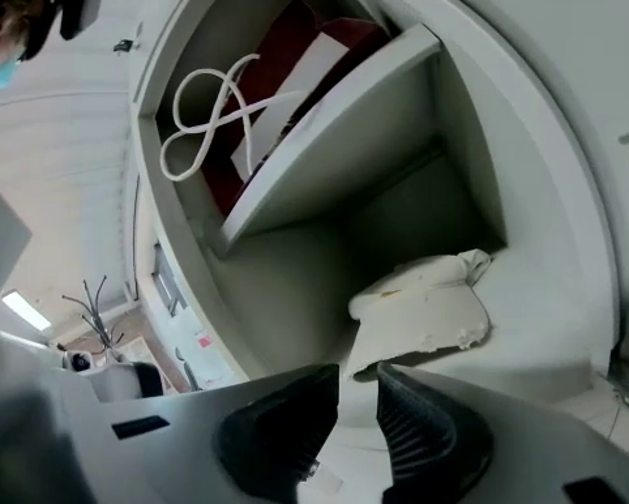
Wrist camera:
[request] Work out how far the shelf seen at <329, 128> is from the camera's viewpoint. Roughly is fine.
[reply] 124 mm
